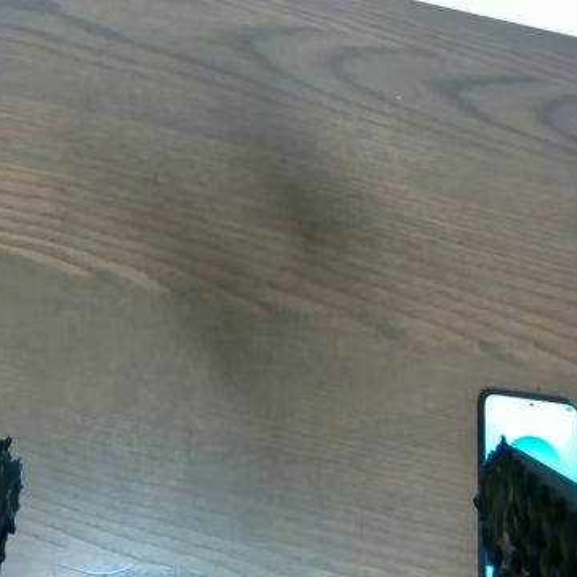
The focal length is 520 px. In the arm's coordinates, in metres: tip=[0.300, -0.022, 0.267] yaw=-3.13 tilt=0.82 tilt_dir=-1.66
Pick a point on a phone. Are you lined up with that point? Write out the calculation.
Phone: at (529, 417)
Spot straight below the gripper: (205, 479)
Offset right in the picture ~ 0.235 m
Offset up in the picture ~ 0.045 m
Picture right, in the arm's axes = (cos(yaw), sin(yaw)) = (cos(-3.13), sin(-3.13)) = (-1.000, -0.012)
Picture up, in the arm's axes = (-sin(yaw), cos(yaw)) = (0.012, -1.000)
Move = offset right * picture right + offset up * picture up = 0.235 * (-1.000, -0.012) + 0.045 * (0.012, -1.000) = (-0.234, -0.048) m
New position = tip + move = (0.300, -0.022) + (-0.234, -0.048) = (0.066, -0.070) m
Distance to move = sqrt((-0.234)**2 + (-0.048)**2) = 0.239 m
Lined up (within 0.02 m)? 0.239 >= 0.02, so no
